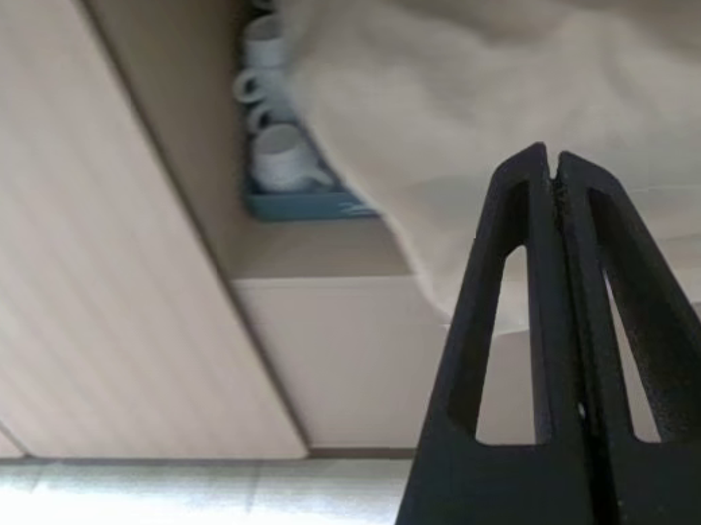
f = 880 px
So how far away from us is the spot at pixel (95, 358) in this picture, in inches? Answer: 43.1 in.
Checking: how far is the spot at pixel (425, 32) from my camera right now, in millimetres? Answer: 867 mm.
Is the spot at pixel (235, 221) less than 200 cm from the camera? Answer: Yes.
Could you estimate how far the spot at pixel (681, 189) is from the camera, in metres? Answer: 0.831 m.
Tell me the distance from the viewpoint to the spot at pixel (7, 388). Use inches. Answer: 46.6 in.
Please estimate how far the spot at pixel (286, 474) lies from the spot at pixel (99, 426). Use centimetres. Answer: 25.4 cm.
